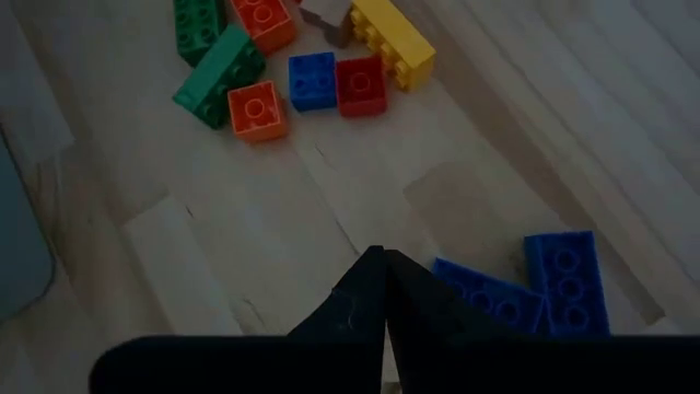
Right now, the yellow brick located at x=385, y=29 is 17 centimetres from the gripper tips.
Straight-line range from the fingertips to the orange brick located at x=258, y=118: 16 centimetres.
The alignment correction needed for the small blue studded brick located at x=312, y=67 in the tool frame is 4 centimetres left and 6 centimetres up.
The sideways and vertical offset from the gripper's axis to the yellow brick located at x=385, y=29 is 1 centimetre right and 8 centimetres up.
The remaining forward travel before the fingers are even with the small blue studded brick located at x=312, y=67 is 16 centimetres.
